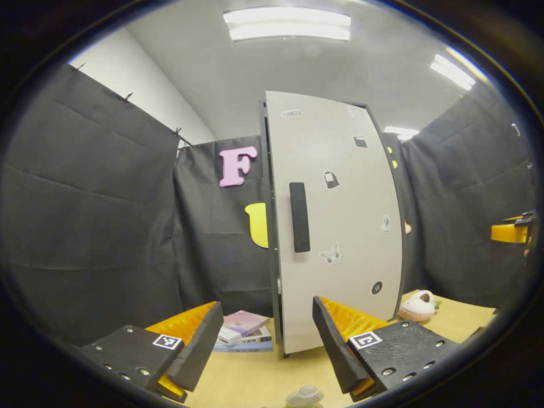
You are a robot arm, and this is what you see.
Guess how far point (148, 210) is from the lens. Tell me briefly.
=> The photo places point (148, 210) at a depth of 83.2 cm.
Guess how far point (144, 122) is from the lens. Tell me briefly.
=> The photo places point (144, 122) at a depth of 82.5 cm.
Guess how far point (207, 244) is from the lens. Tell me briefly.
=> The photo places point (207, 244) at a depth of 98.7 cm.
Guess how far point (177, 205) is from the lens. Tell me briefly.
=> The photo places point (177, 205) at a depth of 106.3 cm.
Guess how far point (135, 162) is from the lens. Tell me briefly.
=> The photo places point (135, 162) at a depth of 76.8 cm.
